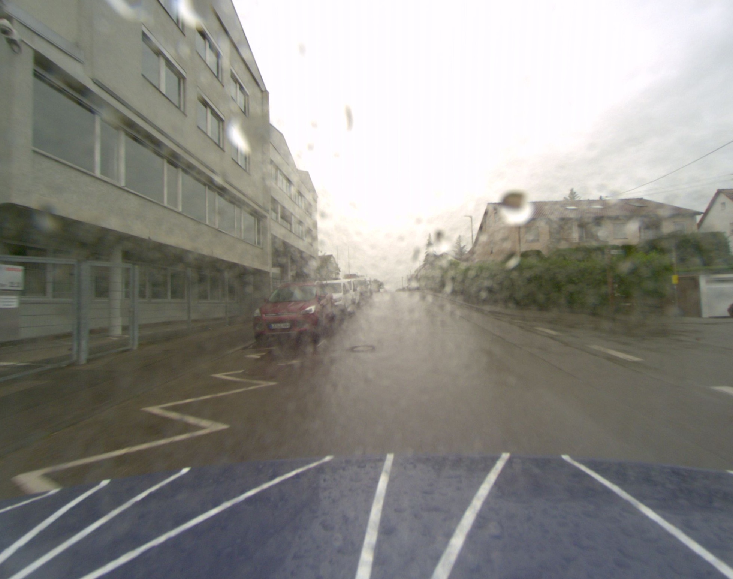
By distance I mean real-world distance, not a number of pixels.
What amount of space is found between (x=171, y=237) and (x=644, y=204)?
38417 millimetres

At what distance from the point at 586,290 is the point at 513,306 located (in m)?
4.12

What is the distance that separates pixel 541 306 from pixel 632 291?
142 inches

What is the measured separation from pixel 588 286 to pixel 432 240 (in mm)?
55713

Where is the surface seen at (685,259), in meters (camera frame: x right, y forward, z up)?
(19.56, 19.42, 1.84)

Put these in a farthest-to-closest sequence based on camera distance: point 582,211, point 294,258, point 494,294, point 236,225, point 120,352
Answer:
point 294,258, point 582,211, point 494,294, point 236,225, point 120,352

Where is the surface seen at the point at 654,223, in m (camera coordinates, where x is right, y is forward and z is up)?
(25.21, 27.79, 5.73)

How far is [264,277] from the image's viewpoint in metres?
22.6

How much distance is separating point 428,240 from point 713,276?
53.6 m

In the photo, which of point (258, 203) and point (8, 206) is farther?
point (258, 203)

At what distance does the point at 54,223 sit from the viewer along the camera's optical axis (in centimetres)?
845

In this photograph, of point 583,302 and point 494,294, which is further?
point 494,294

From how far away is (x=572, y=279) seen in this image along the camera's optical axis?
13889 mm

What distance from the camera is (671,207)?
95.6 feet

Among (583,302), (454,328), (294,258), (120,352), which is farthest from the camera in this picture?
(294,258)

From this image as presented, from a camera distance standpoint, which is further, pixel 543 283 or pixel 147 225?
pixel 543 283

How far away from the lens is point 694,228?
26.5 meters

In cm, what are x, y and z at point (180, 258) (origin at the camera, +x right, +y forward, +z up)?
(-754, 1459, 129)

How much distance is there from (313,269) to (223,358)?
122 feet

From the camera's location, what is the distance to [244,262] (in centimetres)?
1836

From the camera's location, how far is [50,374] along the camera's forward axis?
22.0 feet

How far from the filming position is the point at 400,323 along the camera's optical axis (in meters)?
13.5

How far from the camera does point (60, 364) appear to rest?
8187 millimetres
